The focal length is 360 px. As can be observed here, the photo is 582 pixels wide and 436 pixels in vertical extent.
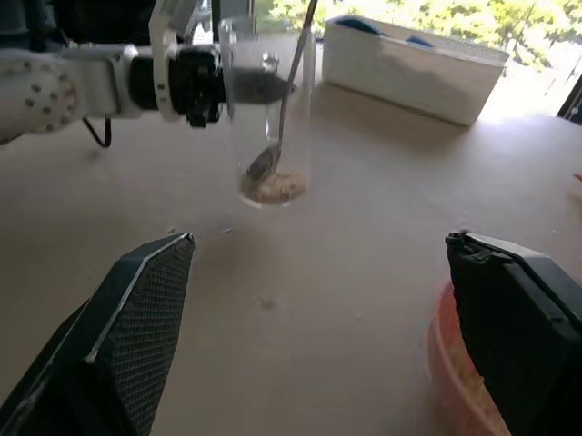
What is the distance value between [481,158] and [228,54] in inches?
14.47

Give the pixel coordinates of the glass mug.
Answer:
[268, 110]

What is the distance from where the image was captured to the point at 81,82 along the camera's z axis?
0.270 metres

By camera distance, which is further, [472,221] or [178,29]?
[472,221]

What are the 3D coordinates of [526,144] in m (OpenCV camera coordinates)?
(0.344, -0.111, 0.514)

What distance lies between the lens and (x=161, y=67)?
0.844 ft

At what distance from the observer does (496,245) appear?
80 millimetres

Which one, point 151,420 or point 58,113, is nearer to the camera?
point 151,420

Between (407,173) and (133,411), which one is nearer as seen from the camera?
(133,411)

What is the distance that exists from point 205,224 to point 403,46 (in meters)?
0.380

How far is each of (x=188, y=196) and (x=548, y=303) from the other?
0.306 metres

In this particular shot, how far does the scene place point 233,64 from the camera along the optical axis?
0.776 feet

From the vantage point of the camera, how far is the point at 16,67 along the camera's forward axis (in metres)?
0.249

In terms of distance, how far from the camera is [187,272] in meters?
0.099

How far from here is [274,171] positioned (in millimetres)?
279

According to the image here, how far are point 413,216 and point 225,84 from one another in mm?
207

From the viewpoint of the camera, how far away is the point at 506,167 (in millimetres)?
446

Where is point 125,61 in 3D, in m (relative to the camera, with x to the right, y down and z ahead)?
(-0.122, -0.121, 0.270)
